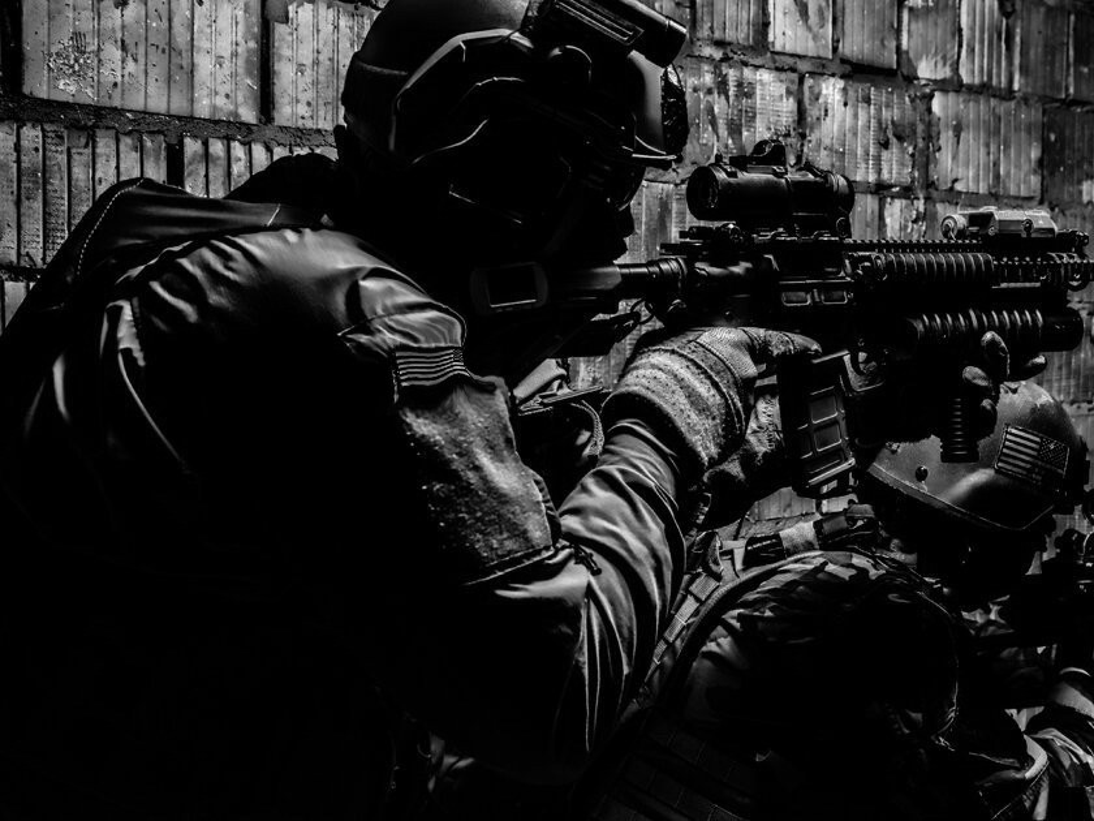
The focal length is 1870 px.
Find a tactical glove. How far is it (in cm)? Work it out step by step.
Location: (701, 388)
Opposite edges: (610, 422), (805, 336)
Size in the image = √((805 - 610)² + (422 - 336)²) = 213 px
True size ≈ 18.6 cm
Distance = focal length · true size / size in the image = 1870 · 18.6 / 213 = 163.3 cm
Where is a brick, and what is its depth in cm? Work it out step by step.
Location: (55, 189)
Opposite edges: (52, 258), (55, 125)
Size in the image = √((55 - 52)² + (258 - 125)²) = 133 px
True size ≈ 12.8 cm
Distance = focal length · true size / size in the image = 1870 · 12.8 / 133 = 180.0 cm
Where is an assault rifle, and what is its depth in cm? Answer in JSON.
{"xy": [835, 296], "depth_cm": 183.9}
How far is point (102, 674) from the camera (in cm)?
144.1
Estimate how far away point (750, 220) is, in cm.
179.1
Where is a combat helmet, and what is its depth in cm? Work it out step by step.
Location: (998, 471)
Opposite edges: (868, 493), (1084, 451)
Size in the image = √((1084 - 868)² + (493 - 451)²) = 220 px
True size ≈ 27.0 cm
Distance = focal length · true size / size in the image = 1870 · 27.0 / 220 = 229.5 cm
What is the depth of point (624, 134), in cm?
157.5
